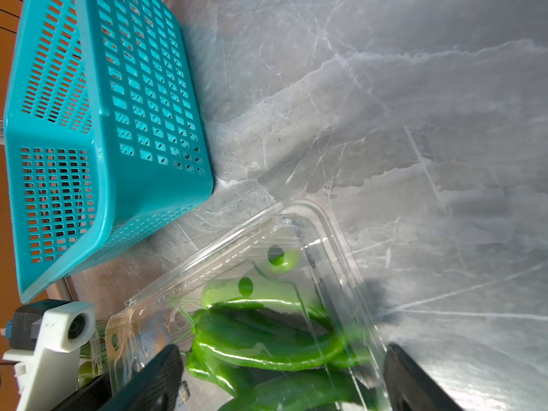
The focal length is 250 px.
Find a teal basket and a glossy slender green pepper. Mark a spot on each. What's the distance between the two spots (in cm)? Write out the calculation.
Teal basket: at (109, 171), depth ≈ 14.3 cm
Glossy slender green pepper: at (244, 345), depth ≈ 16.1 cm
Offset across the image ≈ 12.7 cm
Depth offset = 16.1 - 14.3 = 1.8 cm
Straight-line distance = √(offset across the image² + depth offset²) = √(12.7² + 1.8²) = 12.8 cm
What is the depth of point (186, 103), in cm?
23.5
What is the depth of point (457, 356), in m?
0.131
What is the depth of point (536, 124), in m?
0.110
